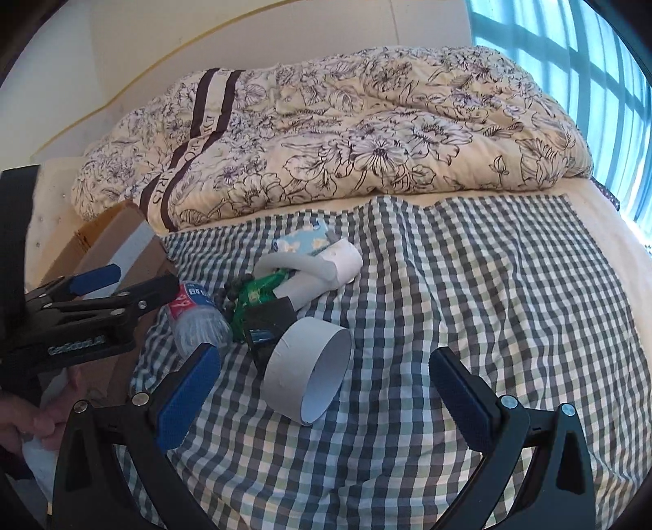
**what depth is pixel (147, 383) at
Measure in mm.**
221 mm

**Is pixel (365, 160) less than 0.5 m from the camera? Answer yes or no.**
yes

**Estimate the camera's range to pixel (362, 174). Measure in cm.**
35.3 cm

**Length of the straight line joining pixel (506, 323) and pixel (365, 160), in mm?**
289 mm

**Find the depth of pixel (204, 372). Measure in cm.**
9.0 cm

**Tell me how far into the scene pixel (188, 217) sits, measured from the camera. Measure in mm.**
458 mm

